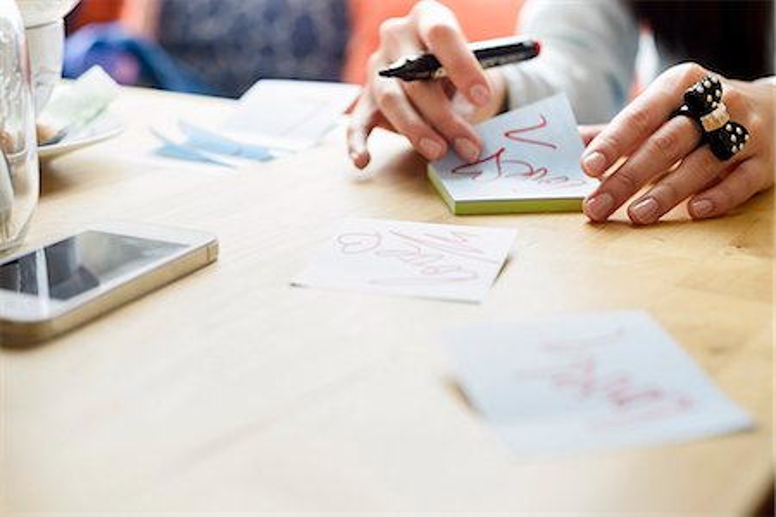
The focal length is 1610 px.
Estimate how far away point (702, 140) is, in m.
0.762
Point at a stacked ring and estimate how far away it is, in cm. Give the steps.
Location: (713, 118)
Endpoints: (694, 85), (735, 154)
Apparent size = sqrt((735 - 694)^2 + (154 - 85)^2) = 80 px
Actual size ≈ 3.8 cm
Distance = focal length * actual size / apparent size = 1610 * 3.8 / 80 = 76.5 cm
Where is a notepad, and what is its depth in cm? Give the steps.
Location: (519, 164)
Endpoints: (440, 192), (582, 142)
Apparent size = sqrt((582 - 440)^2 + (192 - 142)^2) = 151 px
Actual size ≈ 7.2 cm
Distance = focal length * actual size / apparent size = 1610 * 7.2 / 151 = 76.8 cm
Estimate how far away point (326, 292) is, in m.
0.642
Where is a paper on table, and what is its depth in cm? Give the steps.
Location: (587, 383)
Endpoints: (456, 362), (749, 417)
Apparent size = sqrt((749 - 456)^2 + (417 - 362)^2) = 298 px
Actual size ≈ 10.4 cm
Distance = focal length * actual size / apparent size = 1610 * 10.4 / 298 = 56.2 cm
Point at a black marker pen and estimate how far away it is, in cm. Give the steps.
Location: (480, 52)
Endpoints: (380, 74), (540, 45)
Apparent size = sqrt((540 - 380)^2 + (74 - 45)^2) = 163 px
Actual size ≈ 8.4 cm
Distance = focal length * actual size / apparent size = 1610 * 8.4 / 163 = 83.0 cm
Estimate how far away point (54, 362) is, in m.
0.587
